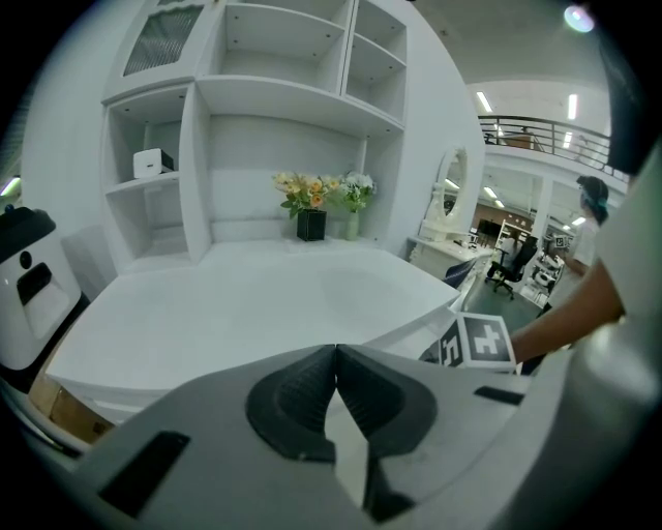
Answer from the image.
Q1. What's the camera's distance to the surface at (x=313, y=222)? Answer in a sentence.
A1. Measured from the camera, the surface at (x=313, y=222) is 58.5 centimetres away.

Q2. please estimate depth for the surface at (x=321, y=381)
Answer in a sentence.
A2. The surface at (x=321, y=381) has a depth from the camera of 8.3 centimetres.

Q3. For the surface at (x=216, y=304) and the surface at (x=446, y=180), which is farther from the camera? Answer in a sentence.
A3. Between the surface at (x=216, y=304) and the surface at (x=446, y=180), the object deeper in the scene is the surface at (x=446, y=180).

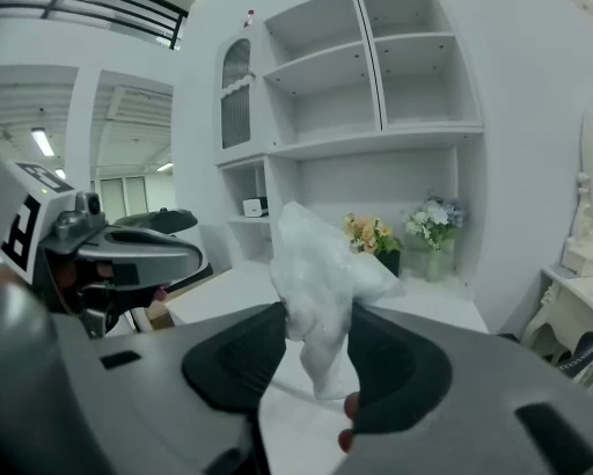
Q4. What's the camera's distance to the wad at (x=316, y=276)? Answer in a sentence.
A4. Measured from the camera, the wad at (x=316, y=276) is 9.8 centimetres away.

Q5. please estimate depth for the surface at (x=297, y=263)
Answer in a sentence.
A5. The surface at (x=297, y=263) has a depth from the camera of 10.5 centimetres.

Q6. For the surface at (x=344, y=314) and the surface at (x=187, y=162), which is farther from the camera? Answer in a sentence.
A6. Between the surface at (x=344, y=314) and the surface at (x=187, y=162), the object deeper in the scene is the surface at (x=187, y=162).

